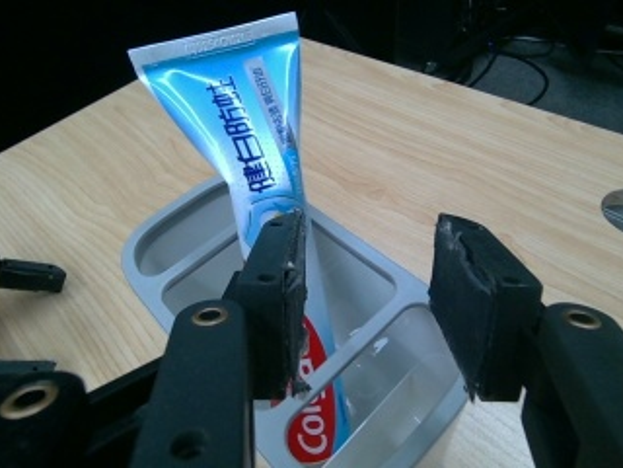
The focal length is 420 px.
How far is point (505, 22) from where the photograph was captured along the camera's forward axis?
160.6 cm

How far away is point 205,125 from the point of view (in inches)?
5.64

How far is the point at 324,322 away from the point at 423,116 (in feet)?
0.984

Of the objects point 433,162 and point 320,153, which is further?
point 320,153

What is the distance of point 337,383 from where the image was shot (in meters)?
0.140

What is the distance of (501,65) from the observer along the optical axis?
5.348ft

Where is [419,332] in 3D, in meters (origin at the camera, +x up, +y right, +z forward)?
(-0.037, 0.041, 0.157)

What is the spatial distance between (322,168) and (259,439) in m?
0.279

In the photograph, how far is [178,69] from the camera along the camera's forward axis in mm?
143

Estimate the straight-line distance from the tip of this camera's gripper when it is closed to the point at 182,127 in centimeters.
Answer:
8.1

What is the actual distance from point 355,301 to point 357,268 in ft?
0.053

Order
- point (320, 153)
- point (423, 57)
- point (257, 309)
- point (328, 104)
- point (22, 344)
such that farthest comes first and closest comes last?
point (423, 57), point (328, 104), point (320, 153), point (22, 344), point (257, 309)

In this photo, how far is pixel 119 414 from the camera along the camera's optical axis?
6.7cm

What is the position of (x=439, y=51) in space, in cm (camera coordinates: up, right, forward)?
(67.5, 47.4, 153.8)

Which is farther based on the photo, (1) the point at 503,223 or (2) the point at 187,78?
(1) the point at 503,223

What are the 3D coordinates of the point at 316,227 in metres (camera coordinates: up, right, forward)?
(0.003, 0.002, 0.184)

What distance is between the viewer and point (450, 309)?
0.093 meters

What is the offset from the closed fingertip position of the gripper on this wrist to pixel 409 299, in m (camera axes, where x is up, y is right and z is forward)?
(-0.015, 0.019, 0.036)

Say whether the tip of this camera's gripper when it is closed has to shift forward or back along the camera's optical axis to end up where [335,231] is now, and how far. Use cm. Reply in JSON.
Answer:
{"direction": "forward", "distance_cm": 6.3}

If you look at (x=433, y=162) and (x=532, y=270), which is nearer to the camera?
(x=532, y=270)

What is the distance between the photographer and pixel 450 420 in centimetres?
12.0

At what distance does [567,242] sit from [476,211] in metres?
0.066

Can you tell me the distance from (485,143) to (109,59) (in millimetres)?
600

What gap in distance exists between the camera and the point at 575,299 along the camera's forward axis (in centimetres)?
25.6

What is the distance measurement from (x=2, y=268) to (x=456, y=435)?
1.019ft

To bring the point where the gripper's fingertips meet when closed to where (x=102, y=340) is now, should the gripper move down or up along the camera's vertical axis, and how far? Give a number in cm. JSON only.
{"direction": "down", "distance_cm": 6.4}

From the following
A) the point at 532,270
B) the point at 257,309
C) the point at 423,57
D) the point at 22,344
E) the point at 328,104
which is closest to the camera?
the point at 257,309
